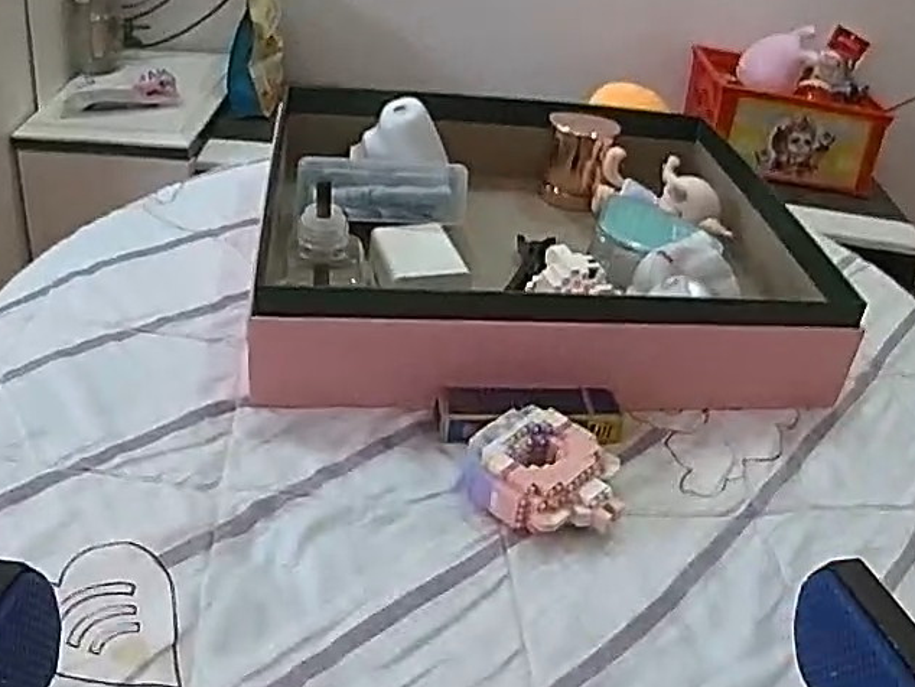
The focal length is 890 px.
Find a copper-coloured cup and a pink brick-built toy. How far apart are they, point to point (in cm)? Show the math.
Copper-coloured cup: pixel (575, 159), depth ≈ 53.5 cm
Pink brick-built toy: pixel (543, 469), depth ≈ 32.9 cm
Gap in the image plane ≈ 16.0 cm
Depth gap = 53.5 − 32.9 = 20.6 cm
Distance = √(gap in the image plane² + depth gap²) = √(16.0² + 20.6²) = 26.1 cm
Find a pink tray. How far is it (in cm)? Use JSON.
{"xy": [553, 361], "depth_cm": 37.6}
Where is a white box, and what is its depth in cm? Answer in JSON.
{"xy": [420, 257], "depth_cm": 44.0}
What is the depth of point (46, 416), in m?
0.350
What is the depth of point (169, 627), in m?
0.273
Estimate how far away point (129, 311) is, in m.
0.420
